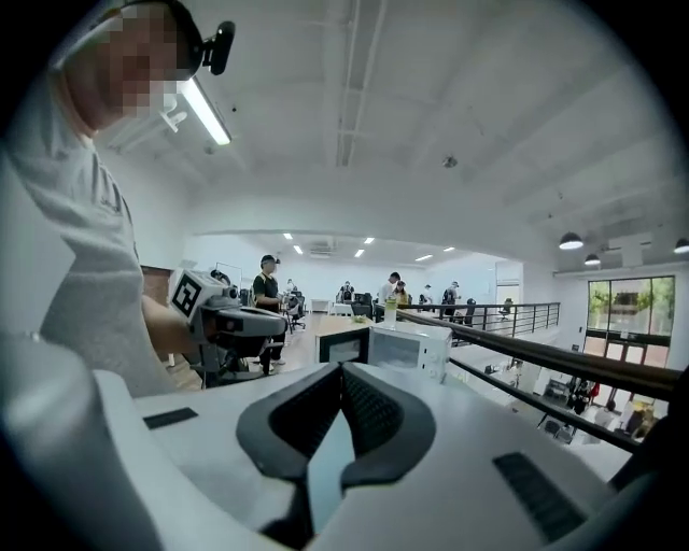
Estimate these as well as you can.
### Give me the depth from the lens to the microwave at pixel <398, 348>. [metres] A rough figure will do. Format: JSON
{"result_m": 0.82}

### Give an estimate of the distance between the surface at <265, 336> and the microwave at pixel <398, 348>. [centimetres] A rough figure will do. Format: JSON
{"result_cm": 76}

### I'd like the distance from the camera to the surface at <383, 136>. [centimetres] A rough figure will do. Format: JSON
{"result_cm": 195}

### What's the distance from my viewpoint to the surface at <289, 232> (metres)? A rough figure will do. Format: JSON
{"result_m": 2.50}

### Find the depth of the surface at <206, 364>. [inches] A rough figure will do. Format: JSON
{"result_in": 8}

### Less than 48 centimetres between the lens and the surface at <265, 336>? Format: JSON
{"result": true}

